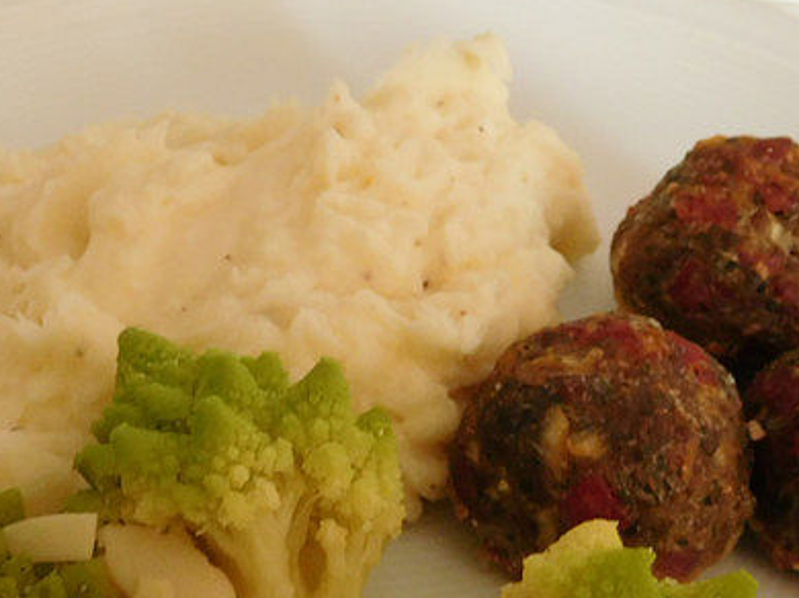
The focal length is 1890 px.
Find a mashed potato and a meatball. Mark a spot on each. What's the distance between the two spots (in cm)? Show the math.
Mashed potato: pixel (236, 265), depth ≈ 29.8 cm
Meatball: pixel (603, 445), depth ≈ 26.7 cm
Offset in the image plane ≈ 6.0 cm
Depth offset = 29.8 - 26.7 = 3.1 cm
Total distance = √(offset in the image plane² + depth offset²) = √(6.0² + 3.1²) = 6.8 cm
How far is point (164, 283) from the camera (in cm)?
30.0
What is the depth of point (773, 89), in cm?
35.5
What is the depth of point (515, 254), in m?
0.31
